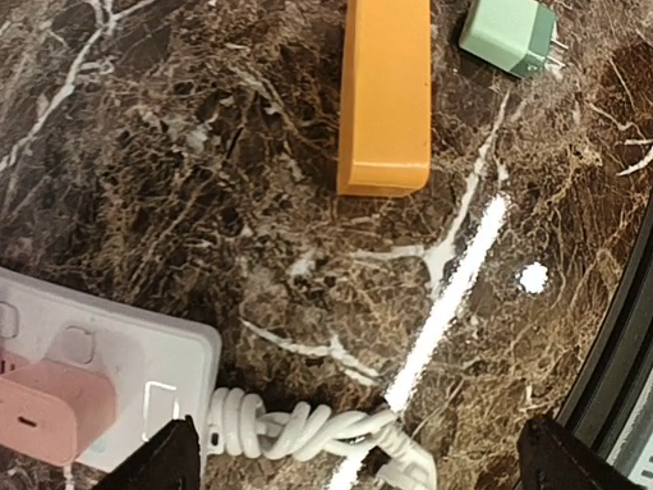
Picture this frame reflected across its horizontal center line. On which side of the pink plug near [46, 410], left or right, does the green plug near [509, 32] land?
right
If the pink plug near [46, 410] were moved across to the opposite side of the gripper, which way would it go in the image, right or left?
right
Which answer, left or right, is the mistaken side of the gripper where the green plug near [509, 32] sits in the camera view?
left
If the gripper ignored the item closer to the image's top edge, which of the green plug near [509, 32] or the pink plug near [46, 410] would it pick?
the pink plug
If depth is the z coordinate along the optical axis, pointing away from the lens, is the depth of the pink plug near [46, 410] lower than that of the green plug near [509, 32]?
yes
